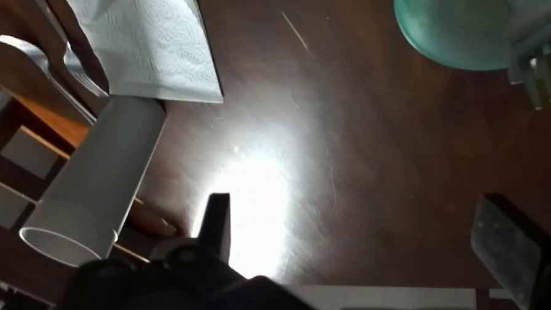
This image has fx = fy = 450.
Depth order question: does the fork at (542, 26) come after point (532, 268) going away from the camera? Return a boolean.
true
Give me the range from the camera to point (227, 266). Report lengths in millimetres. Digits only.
111
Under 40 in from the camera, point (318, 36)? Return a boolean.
true
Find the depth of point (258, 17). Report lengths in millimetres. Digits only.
430
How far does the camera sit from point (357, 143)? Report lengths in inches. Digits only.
21.5
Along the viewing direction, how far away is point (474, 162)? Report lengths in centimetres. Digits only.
52.6
